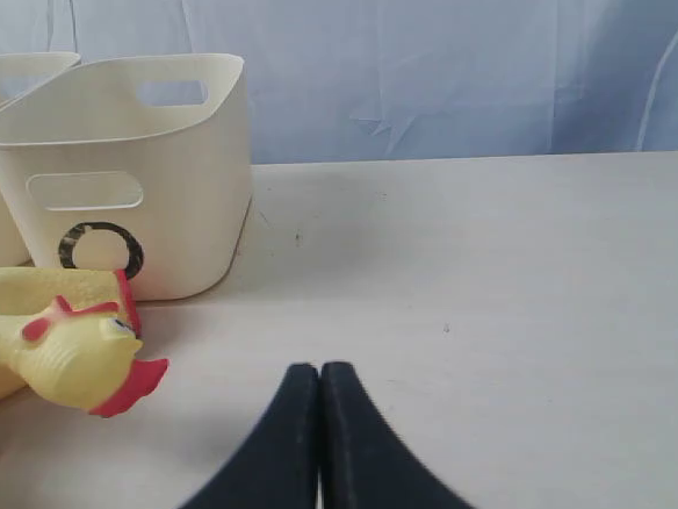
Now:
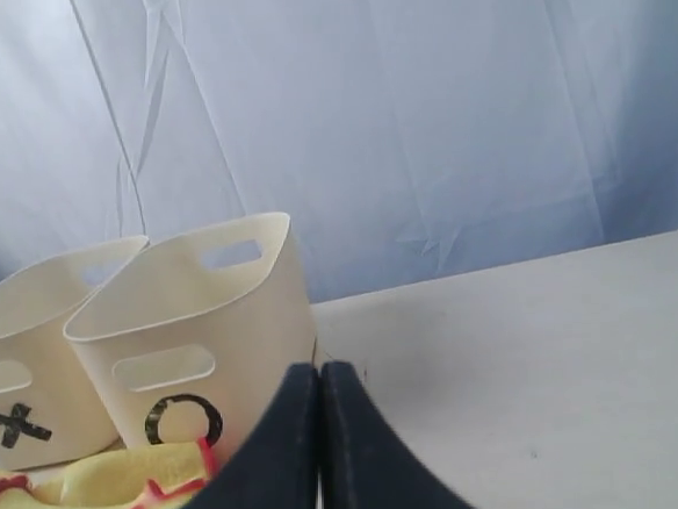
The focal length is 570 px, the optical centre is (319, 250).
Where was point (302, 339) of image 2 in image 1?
[238, 195]
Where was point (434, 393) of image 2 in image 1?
[362, 265]
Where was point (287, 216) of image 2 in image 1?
[240, 60]
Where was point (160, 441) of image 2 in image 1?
[74, 265]
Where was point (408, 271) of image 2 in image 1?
[354, 150]
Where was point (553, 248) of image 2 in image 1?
[500, 151]
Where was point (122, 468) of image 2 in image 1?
[29, 285]
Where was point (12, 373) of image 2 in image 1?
out of view
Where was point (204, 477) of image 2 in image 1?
[120, 304]
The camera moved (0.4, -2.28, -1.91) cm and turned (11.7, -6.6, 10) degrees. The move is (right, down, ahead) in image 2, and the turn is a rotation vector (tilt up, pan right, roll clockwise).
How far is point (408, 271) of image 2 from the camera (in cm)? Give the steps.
Same point in image 1: (354, 150)
Lens distortion: small
With the camera's turn undone = (354, 150) rotated by (-11.7, 6.6, -10) degrees = (412, 256)
Disparity in y = 256 - 271 = -15 px
Pixels from centre = 256 - 250 = 6 px
Depth = (focal length * move down - pixels from centre * move ahead) / disparity = (570 * (-2.28) - 6 * (-1.91)) / (-15) = (-1299.6 - (-11.46)) / (-15) = -1288.14 / (-15) = 85.9 cm
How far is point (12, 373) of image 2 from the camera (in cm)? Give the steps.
Same point in image 1: out of view, so can't triangulate
Depth by eye ≈ 51.4 cm
